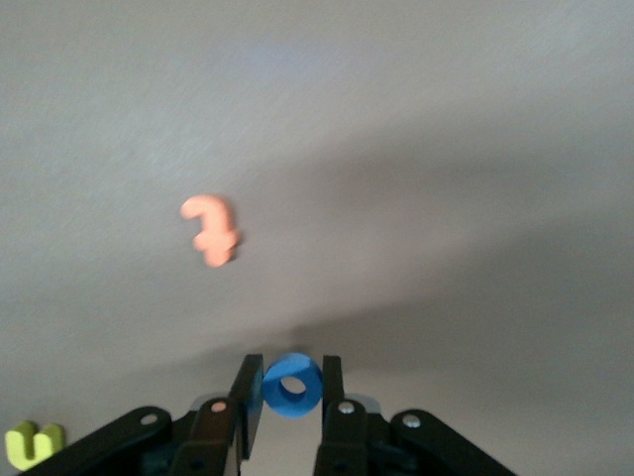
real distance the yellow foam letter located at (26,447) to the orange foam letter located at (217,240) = 0.157 m
